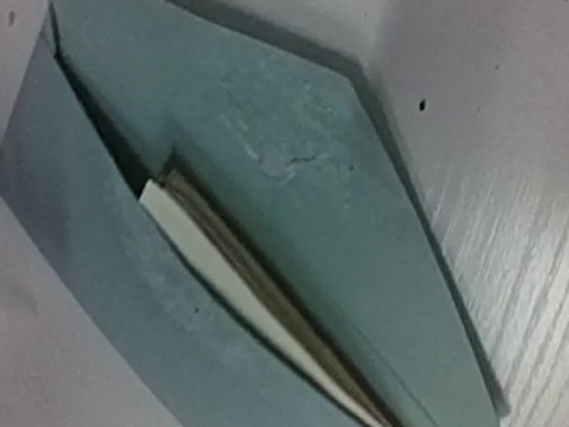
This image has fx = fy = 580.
Distance of pixel <123, 45> from the lens? Answer: around 197 mm
Need depth of pixel <486, 341> from the camera. Answer: around 162 mm
Estimate the camera's range to pixel <146, 392>. Answer: around 260 mm
Quick one: depth of pixel <172, 390>? Answer: around 245 mm
So how far is pixel <136, 317> from pixel <148, 233>? Answer: around 44 mm
Is pixel <445, 138> more remote from the camera than pixel <136, 317>? Answer: no
Give me the direct distance from pixel <172, 390> to pixel <486, 341>. Answer: around 142 mm
Depth to pixel <148, 233>, please. Answer: around 218 mm
